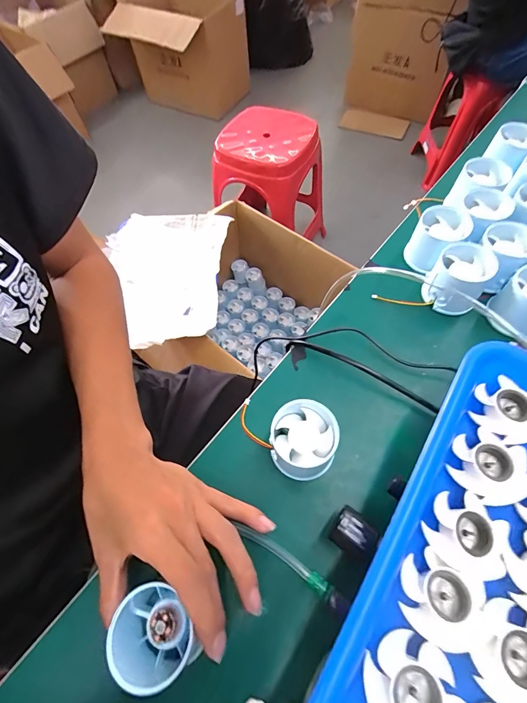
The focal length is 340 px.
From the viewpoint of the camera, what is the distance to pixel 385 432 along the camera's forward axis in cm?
30.6

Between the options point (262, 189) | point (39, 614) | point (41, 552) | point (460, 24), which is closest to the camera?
point (41, 552)

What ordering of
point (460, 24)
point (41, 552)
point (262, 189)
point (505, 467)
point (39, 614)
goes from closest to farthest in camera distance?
point (505, 467)
point (41, 552)
point (39, 614)
point (262, 189)
point (460, 24)

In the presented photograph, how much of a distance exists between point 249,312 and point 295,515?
2.683 ft

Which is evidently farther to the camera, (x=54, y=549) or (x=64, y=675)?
(x=54, y=549)

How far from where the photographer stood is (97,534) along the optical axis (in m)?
0.246

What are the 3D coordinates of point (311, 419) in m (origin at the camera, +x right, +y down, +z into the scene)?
(0.039, 0.055, 0.274)

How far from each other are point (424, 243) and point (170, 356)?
22.09 inches

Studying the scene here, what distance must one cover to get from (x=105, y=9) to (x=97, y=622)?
2.573 m

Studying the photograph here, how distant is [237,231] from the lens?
0.973 meters

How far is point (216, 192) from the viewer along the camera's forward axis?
1.079 metres

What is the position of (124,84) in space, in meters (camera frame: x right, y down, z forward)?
(-0.819, -1.581, 1.989)

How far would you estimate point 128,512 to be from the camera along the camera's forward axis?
0.235m

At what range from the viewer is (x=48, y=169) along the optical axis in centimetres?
27.8

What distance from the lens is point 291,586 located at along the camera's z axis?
25.4 centimetres

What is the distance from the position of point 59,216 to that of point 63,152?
0.053m

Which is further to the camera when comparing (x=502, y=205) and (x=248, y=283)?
(x=248, y=283)

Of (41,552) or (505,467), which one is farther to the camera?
(41,552)

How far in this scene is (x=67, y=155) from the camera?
0.950ft

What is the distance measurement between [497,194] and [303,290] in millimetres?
631

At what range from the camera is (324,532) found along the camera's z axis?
0.275 metres

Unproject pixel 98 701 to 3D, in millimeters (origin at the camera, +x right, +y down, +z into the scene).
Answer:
(-108, 228, 230)
